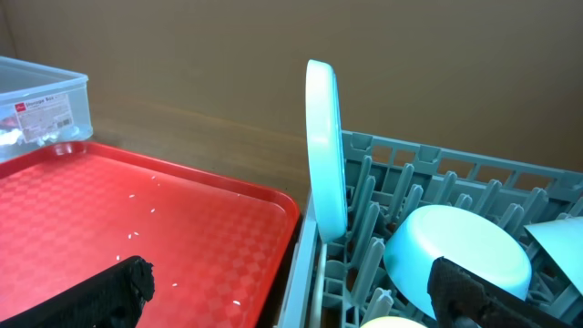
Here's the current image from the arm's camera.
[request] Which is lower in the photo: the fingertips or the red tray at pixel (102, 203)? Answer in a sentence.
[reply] The fingertips are lower in the photo.
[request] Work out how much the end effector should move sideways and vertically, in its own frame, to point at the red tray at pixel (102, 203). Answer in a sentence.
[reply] It's 23.8 centimeters to the left and 13.0 centimeters down.
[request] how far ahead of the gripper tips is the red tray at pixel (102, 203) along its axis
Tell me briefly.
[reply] About 24.4 centimeters, forward only.
